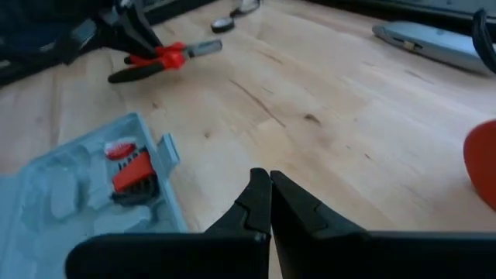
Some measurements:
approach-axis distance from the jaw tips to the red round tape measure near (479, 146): 3.9 centimetres
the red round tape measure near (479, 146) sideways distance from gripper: right by 12.4 centimetres
